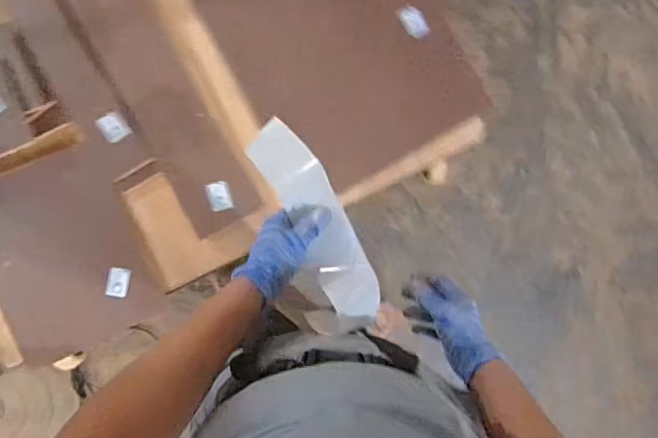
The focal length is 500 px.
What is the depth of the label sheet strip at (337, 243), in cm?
55.2
